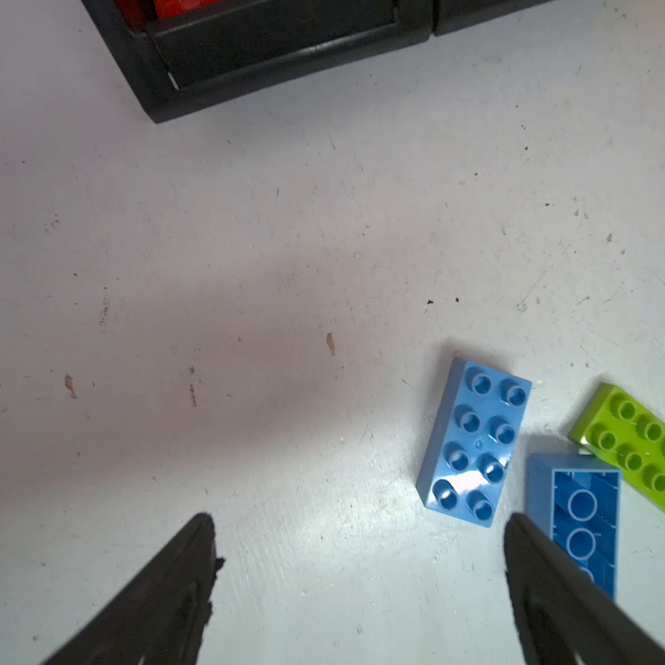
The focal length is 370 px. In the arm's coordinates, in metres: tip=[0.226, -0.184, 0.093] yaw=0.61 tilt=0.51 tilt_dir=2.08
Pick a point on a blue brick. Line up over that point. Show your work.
Blue brick: at (486, 395)
Where the gripper would land: (344, 447)
Gap right in the image ≈ 0.060 m
Gap up in the image ≈ 0.026 m
Image right, in the arm's axes = (cos(yaw), sin(yaw)) = (cos(0.61), sin(0.61)) = (0.820, 0.573)
Image up, in the arm's axes = (-sin(yaw), cos(yaw)) = (-0.573, 0.820)
Move = gap right * image right + gap up * image up = 0.060 * (0.820, 0.573) + 0.026 * (-0.573, 0.820) = (0.034, 0.056) m
Goal = tip + move = (0.226, -0.184) + (0.034, 0.056) = (0.260, -0.128) m
Length of the move = sqrt(0.034^2 + 0.056^2) = 0.066 m
Lined up before the move (within 0.02 m)? 0.066 >= 0.02, so no
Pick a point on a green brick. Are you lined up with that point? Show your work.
Green brick: at (623, 433)
Where the gripper would land: (344, 447)
Gap right in the image ≈ 0.132 m
Gap up in the image ≈ 0.008 m
Image right, in the arm's axes = (cos(yaw), sin(yaw)) = (cos(0.61), sin(0.61)) = (0.820, 0.573)
Image up, in the arm's axes = (-sin(yaw), cos(yaw)) = (-0.573, 0.820)
Move = gap right * image right + gap up * image up = 0.132 * (0.820, 0.573) + 0.008 * (-0.573, 0.820) = (0.104, 0.082) m
Goal = tip + move = (0.226, -0.184) + (0.104, 0.082) = (0.330, -0.102) m
Length of the move = sqrt(0.104^2 + 0.082^2) = 0.132 m
Lined up (within 0.02 m)? 0.132 >= 0.02, so no
